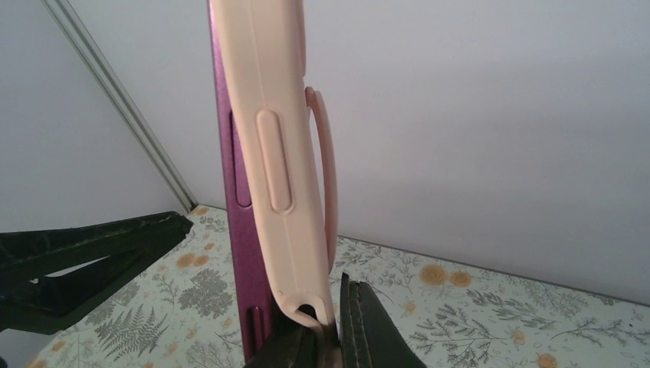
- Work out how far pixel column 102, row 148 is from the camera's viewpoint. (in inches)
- 27.4 in
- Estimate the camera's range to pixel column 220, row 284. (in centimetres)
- 61.2 cm
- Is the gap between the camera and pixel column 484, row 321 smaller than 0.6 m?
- yes
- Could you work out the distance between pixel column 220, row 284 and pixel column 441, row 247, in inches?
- 15.8 in
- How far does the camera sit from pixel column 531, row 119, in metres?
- 0.333 m
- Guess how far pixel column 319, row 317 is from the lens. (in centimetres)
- 6.7 cm
